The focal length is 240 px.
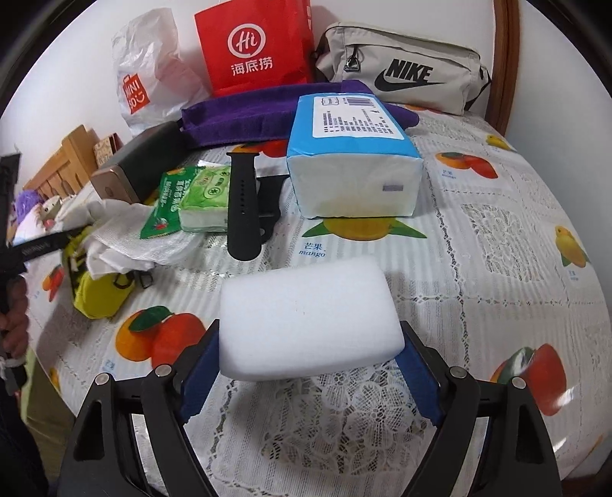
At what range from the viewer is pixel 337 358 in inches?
3.49

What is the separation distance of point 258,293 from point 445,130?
1.222 feet

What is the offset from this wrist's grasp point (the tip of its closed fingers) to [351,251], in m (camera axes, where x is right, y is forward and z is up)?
(0.026, 0.024, 0.042)

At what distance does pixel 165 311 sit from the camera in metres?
0.14

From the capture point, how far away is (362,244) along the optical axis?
0.16m

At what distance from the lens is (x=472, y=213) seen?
0.17 m

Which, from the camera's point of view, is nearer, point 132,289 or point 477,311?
point 477,311

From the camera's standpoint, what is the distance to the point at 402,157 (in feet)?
0.43

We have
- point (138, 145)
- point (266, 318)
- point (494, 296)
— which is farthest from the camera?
point (138, 145)

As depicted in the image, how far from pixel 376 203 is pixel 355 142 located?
48 mm

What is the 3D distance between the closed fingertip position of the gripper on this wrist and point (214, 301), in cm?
6.5

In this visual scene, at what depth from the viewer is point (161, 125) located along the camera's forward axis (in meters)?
0.23

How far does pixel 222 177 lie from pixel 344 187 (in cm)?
10.1

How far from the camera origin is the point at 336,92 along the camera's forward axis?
363 mm

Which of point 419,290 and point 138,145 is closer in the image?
point 419,290

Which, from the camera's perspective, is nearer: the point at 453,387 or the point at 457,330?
the point at 453,387

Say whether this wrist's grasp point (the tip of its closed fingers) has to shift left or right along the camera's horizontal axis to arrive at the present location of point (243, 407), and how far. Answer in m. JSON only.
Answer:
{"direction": "left", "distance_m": 0.035}

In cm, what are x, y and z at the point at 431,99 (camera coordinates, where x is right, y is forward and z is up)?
(23.9, 34.3, 31.9)

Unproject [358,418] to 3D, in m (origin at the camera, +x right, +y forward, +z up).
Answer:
(0.022, 0.091, -0.074)

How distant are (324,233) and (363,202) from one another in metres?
0.04

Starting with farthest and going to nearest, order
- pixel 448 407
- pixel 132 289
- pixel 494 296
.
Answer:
pixel 132 289, pixel 494 296, pixel 448 407

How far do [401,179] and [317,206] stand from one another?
6.2 centimetres

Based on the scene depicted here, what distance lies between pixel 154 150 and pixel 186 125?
0.18 m

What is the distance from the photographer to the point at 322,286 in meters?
0.10

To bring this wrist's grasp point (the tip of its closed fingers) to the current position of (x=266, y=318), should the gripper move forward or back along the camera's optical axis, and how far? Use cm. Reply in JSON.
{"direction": "back", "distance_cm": 3.1}

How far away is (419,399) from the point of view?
0.07 m

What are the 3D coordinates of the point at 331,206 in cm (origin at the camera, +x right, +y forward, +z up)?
(1.4, 16.6, 3.9)
